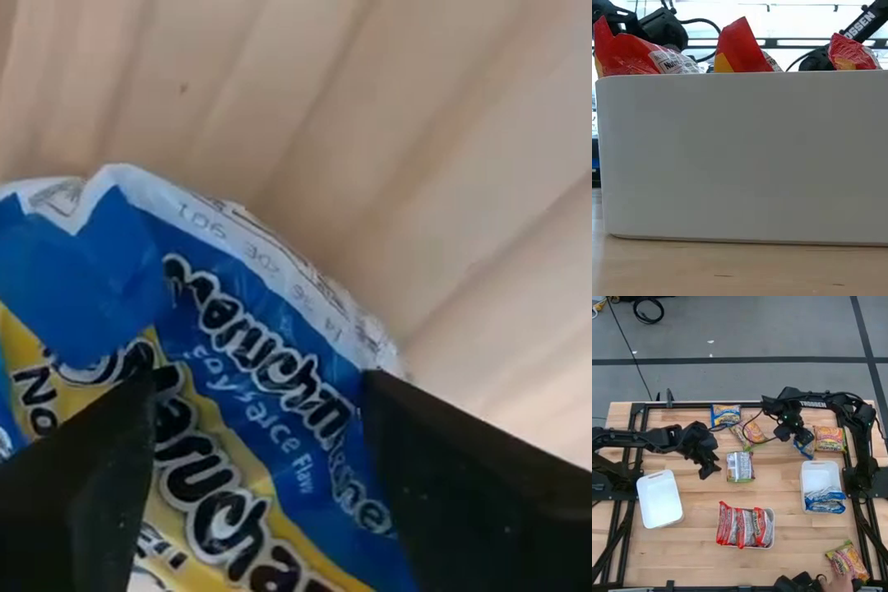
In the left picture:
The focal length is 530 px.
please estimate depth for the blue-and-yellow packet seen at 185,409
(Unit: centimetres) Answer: Roughly 10.0 centimetres.
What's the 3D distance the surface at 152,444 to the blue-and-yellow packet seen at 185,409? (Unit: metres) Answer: Roughly 0.009 metres.
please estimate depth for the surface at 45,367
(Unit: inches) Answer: Roughly 3.8 inches.
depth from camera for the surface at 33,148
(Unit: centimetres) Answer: Roughly 12.0 centimetres.
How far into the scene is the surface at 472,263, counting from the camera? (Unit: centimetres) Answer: Roughly 12.9 centimetres.
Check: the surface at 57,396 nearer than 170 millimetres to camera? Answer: Yes.
